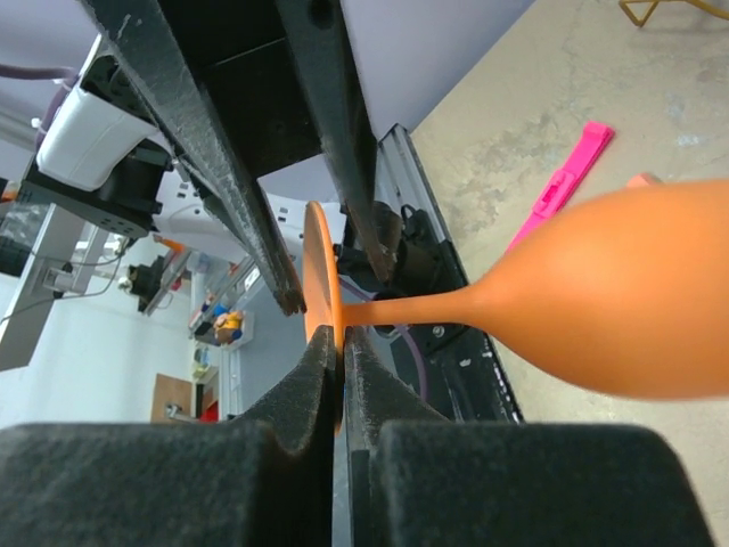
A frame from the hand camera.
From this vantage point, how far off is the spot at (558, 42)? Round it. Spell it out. Sixty centimetres.
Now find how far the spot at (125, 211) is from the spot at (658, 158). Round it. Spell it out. Fifty centimetres.
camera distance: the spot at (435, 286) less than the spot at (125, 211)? No.
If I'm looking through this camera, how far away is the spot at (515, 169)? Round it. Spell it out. Fifty-eight centimetres.
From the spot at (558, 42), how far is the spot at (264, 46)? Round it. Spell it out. Fifty-four centimetres.
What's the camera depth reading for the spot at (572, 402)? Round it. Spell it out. Forty-four centimetres.
